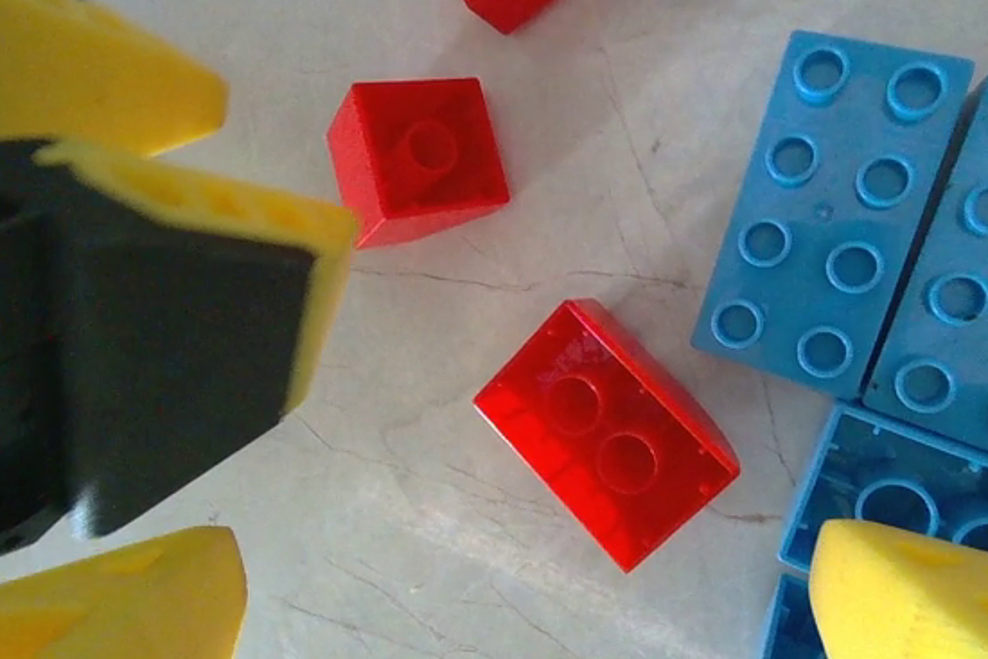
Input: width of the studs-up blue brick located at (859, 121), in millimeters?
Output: about 31 mm
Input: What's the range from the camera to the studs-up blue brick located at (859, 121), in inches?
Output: about 5.0 in
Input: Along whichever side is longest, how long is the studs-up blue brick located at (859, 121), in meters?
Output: about 0.062 m
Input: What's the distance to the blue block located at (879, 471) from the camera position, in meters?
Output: about 0.127 m
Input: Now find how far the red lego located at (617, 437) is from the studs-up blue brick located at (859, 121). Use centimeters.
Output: about 7.5 cm
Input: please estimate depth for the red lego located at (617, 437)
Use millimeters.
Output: about 144 mm
